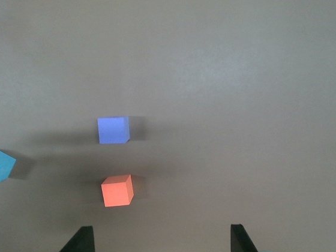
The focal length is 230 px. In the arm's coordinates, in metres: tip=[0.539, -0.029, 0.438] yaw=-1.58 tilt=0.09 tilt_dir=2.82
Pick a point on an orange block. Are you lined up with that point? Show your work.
Orange block: pixel (117, 190)
Where the gripper would land: (176, 133)
Offset right in the picture ≈ -0.146 m
Offset up in the picture ≈ -0.131 m
Picture right, in the arm's axes = (cos(yaw), sin(yaw)) = (cos(-1.58), sin(-1.58)) = (-0.009, -1.000)
Picture up, in the arm's axes = (-sin(yaw), cos(yaw)) = (1.000, -0.009)
Move = offset right × picture right + offset up × picture up = -0.146 × (-0.009, -1.000) + (-0.131) × (1.000, -0.009) = (-0.130, 0.147) m
Target = tip + move = (0.539, -0.029) + (-0.130, 0.147) = (0.409, 0.118) m
Distance to move = √((-0.130)² + 0.147²) = 0.196 m
Lined up (within 0.02 m)? 0.196 ≥ 0.02, so no
